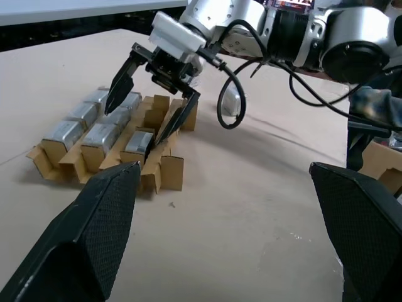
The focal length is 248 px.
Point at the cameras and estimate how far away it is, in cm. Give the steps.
Location: (97, 129)
Opposite edges: (85, 162), (109, 123)
Size in the image = √((109 - 85)² + (162 - 123)²) = 46 px
Real size ≈ 5.3 cm
Depth = focal length · real size / size in the image = 248 · 5.3 / 46 = 28.6 cm
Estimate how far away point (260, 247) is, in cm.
24.1
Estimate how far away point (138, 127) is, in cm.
30.3
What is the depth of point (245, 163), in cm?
34.2
